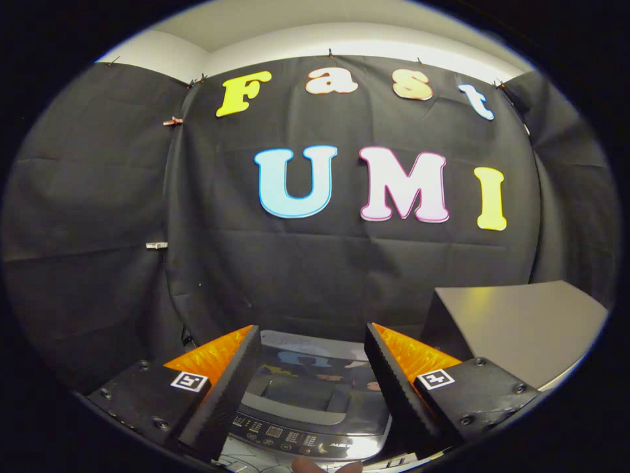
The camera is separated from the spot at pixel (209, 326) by 0.927 m.
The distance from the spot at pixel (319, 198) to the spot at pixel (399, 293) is 0.533 m.
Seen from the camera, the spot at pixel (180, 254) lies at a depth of 0.892 m.
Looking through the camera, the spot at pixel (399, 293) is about 0.779 m away.
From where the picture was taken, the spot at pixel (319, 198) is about 0.807 m away.
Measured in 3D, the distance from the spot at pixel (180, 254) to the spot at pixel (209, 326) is 0.447 m.
